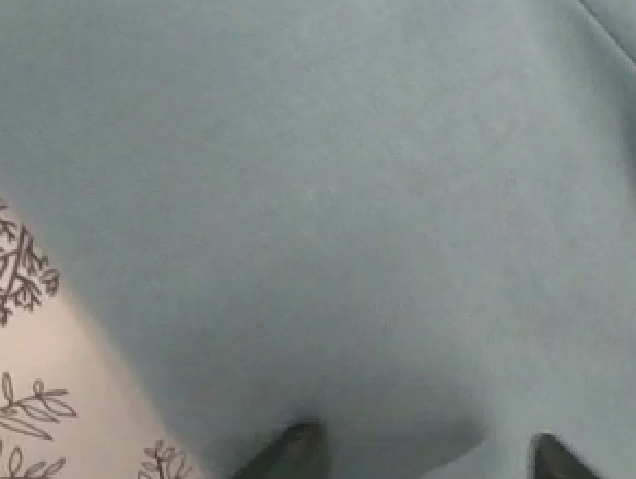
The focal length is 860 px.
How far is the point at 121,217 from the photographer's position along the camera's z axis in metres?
0.137

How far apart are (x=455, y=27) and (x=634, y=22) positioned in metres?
0.036

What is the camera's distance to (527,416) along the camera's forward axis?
16.4 centimetres

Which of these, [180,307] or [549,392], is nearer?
[180,307]

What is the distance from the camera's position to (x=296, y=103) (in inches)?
5.60

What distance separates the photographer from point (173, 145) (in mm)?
138

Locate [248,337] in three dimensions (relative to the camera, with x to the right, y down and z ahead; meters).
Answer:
(-0.012, 0.017, 0.146)

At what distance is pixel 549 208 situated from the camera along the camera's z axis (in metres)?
0.158

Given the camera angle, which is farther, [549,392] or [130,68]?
[549,392]

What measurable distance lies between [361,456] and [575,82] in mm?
79

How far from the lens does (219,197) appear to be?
0.141 m

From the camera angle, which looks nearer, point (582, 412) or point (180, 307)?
point (180, 307)

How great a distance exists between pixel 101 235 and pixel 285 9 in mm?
45

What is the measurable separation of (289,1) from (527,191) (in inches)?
2.10

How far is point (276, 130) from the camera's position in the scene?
142mm

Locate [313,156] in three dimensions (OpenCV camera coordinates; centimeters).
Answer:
(0.0, -1.3, 14.4)

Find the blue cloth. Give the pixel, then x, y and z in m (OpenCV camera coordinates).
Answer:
[621, 75], at (0.056, -0.030, 0.157)

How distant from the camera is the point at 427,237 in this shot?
0.497ft
